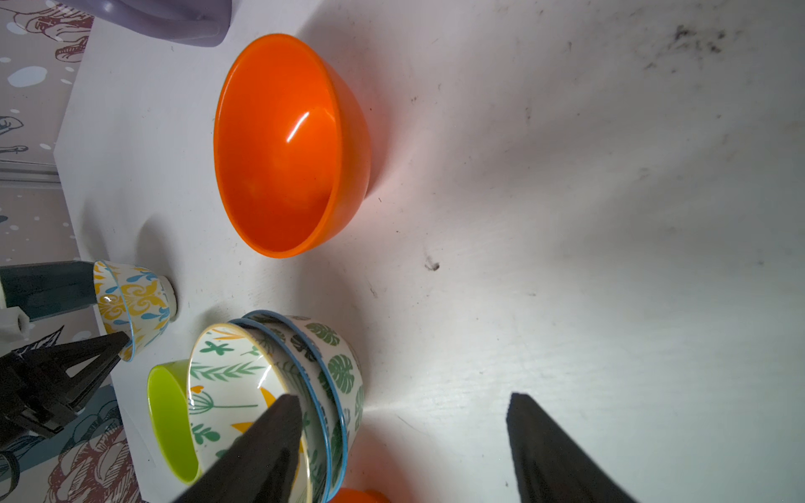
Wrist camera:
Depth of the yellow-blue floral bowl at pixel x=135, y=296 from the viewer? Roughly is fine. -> Roughly 33 cm from the viewpoint.
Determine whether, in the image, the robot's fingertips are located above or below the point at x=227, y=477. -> In the image, the robot's fingertips are above the point at x=227, y=477.
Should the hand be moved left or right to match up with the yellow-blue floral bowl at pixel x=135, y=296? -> The yellow-blue floral bowl at pixel x=135, y=296? left.
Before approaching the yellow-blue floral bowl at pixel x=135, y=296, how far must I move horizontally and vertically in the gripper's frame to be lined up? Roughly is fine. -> The gripper should go 31 cm left and 10 cm down.
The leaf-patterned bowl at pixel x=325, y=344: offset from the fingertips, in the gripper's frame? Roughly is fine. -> In the end effector's own frame, reaching the leaf-patterned bowl at pixel x=325, y=344 takes a move of 5 cm left, 4 cm down and 7 cm forward.
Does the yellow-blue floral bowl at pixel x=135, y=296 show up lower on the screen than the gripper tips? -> No.
